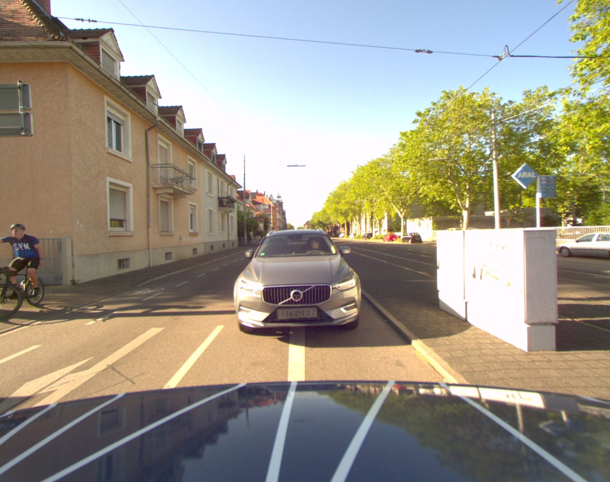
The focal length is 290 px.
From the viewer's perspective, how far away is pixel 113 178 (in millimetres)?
11123

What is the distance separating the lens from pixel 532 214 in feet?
135

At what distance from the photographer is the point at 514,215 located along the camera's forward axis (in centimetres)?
4466

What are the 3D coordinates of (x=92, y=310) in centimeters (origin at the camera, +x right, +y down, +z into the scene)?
(-526, 171, 691)

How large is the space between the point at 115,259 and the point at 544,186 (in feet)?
100

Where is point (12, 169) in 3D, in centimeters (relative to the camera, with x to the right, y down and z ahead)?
(-939, -229, 882)

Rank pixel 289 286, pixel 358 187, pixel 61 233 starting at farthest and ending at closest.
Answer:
1. pixel 358 187
2. pixel 61 233
3. pixel 289 286

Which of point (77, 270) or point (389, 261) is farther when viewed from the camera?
point (389, 261)

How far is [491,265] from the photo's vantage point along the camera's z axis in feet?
12.5

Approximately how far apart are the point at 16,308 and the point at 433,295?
915 cm

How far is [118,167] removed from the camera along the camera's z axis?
1148 centimetres

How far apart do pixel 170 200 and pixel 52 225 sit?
25.0ft

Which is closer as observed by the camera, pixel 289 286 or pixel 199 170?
pixel 289 286

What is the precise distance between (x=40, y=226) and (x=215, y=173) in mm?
17442

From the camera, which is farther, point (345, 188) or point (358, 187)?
point (345, 188)

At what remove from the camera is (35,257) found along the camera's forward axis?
633 centimetres

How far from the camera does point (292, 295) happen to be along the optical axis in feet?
12.5

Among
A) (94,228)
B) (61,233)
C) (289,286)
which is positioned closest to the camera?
(289,286)

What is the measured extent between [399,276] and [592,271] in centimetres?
687

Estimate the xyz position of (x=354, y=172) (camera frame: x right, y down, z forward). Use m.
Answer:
(10.30, -14.48, 61.45)

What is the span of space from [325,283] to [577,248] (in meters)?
19.0

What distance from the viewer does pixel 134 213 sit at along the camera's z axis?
12545 millimetres

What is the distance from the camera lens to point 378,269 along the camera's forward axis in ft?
39.3
